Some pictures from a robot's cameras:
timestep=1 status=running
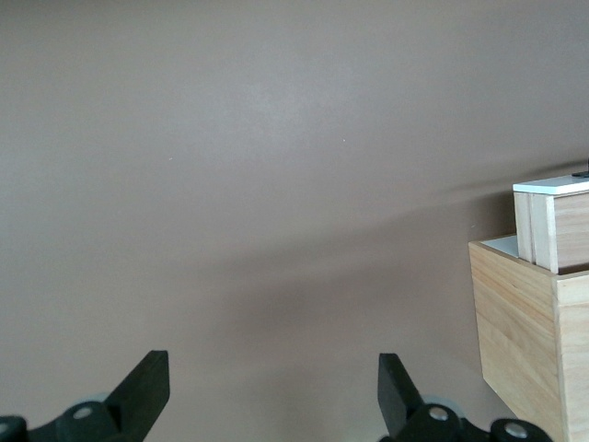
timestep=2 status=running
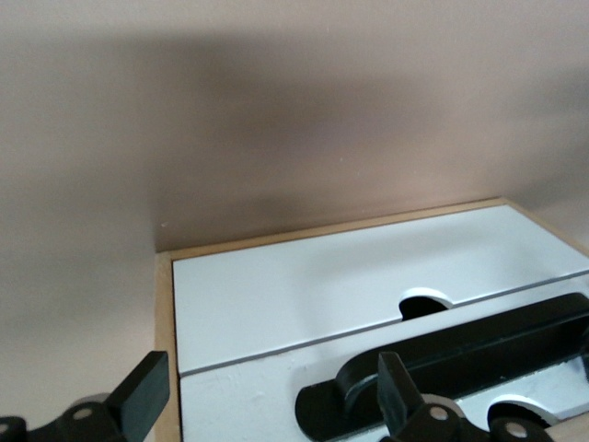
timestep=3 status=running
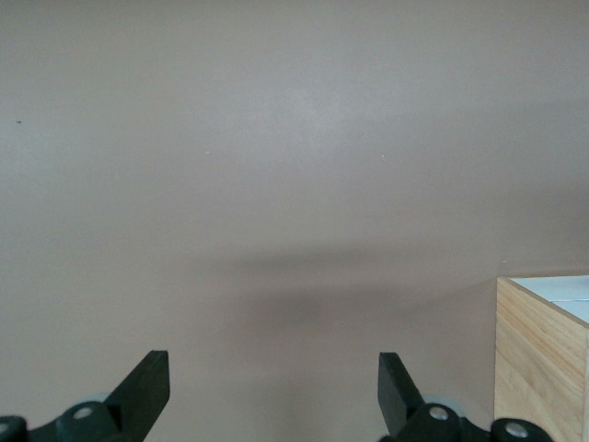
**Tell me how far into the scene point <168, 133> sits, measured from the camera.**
Its depth is about 562 millimetres.

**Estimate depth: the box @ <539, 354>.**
About 467 millimetres from the camera.

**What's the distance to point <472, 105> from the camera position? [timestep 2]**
It's about 301 millimetres away.

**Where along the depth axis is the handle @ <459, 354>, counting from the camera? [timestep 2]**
The camera is 180 millimetres from the handle @ <459, 354>.

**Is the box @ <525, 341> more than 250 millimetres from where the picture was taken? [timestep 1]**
yes

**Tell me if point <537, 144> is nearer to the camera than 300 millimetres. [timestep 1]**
no

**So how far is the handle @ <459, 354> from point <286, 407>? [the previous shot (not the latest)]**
I get 92 millimetres.

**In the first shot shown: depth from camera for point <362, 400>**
Maybe 638 millimetres.

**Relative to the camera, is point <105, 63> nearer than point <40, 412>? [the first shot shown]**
yes

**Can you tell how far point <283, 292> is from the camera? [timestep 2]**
Its depth is about 253 millimetres.

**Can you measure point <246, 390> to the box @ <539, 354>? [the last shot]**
Around 455 millimetres, point to point.

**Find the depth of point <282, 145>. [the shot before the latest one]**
Roughly 266 millimetres.

